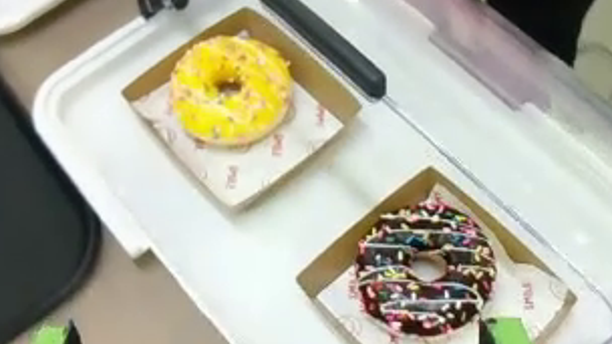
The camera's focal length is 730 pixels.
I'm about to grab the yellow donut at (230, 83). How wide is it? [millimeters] roughly 91 millimeters
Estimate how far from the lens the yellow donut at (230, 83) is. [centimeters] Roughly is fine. roughly 56 centimeters
